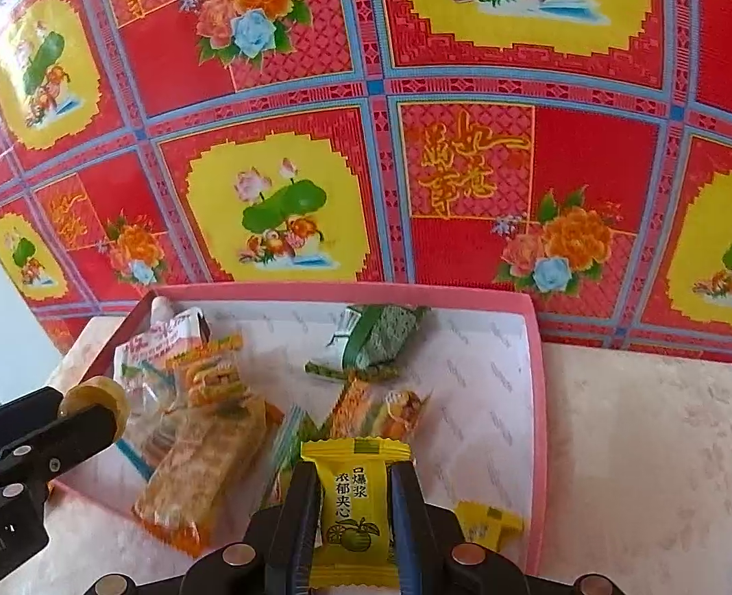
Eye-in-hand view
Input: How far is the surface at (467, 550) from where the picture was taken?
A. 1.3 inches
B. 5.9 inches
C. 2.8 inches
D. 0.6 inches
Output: C. 2.8 inches
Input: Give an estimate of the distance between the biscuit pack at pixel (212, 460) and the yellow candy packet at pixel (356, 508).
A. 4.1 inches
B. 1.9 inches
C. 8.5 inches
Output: A. 4.1 inches
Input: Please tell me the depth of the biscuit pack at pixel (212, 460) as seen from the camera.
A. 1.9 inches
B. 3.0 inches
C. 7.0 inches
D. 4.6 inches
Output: C. 7.0 inches
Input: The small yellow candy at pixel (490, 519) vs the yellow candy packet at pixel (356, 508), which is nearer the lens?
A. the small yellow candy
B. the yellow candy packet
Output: B. the yellow candy packet
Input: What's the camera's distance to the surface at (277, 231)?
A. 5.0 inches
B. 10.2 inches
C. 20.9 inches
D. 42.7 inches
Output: B. 10.2 inches
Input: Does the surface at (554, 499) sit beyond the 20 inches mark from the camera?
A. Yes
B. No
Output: B. No
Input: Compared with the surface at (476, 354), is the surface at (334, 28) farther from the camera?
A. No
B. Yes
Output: A. No
